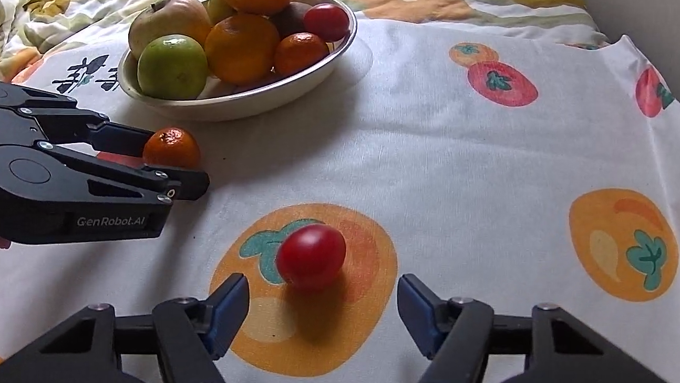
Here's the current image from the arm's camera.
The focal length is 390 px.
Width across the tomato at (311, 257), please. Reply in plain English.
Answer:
3.0 cm, roughly.
